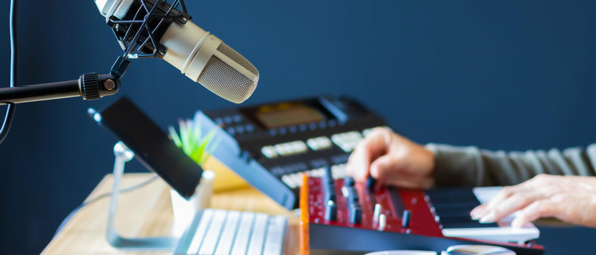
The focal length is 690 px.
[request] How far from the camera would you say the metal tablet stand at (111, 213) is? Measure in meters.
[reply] around 1.1 metres
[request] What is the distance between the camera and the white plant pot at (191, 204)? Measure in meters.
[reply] around 1.2 metres
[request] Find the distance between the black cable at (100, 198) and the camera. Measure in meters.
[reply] around 1.3 metres
